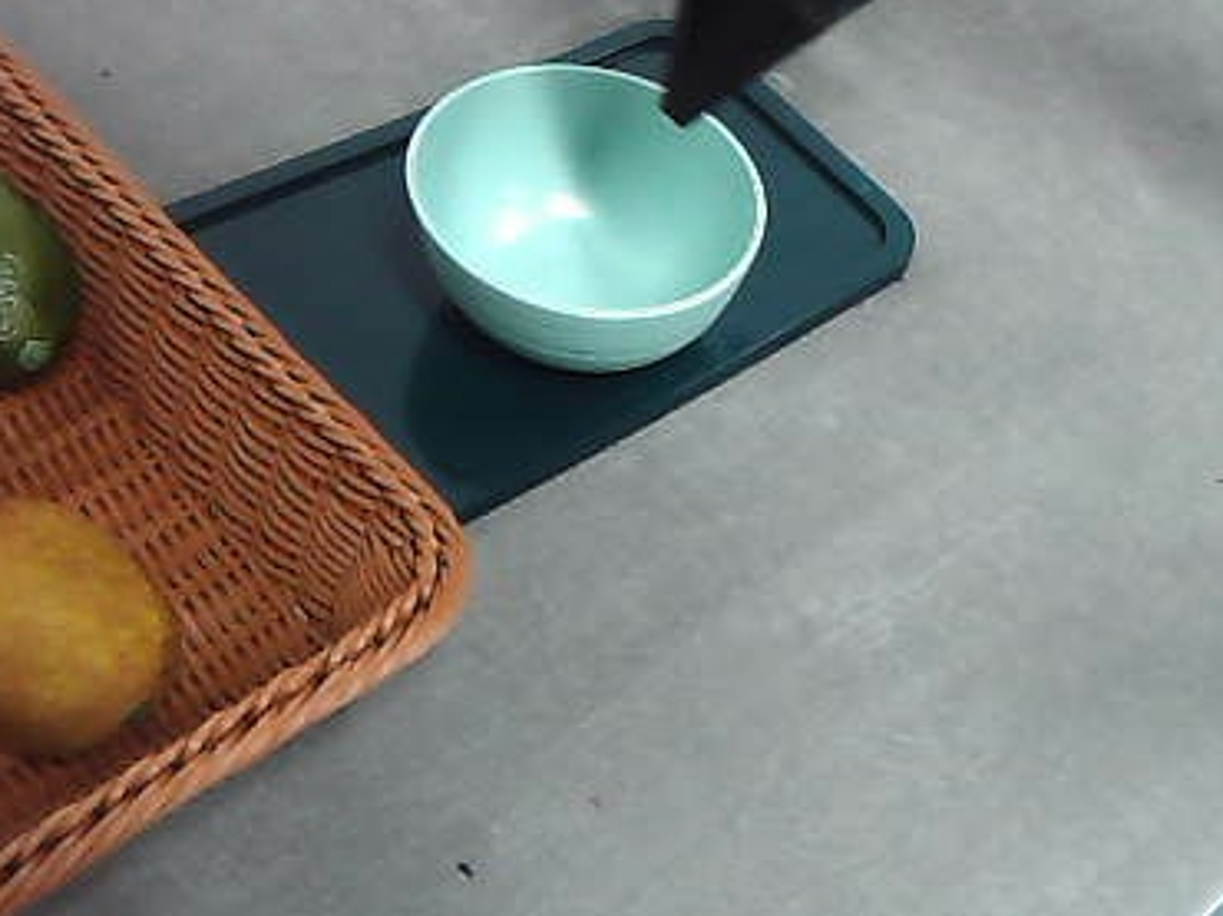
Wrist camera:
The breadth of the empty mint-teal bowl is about 120 mm.
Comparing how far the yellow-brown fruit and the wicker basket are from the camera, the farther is the wicker basket.
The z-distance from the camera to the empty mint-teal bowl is 571 mm.
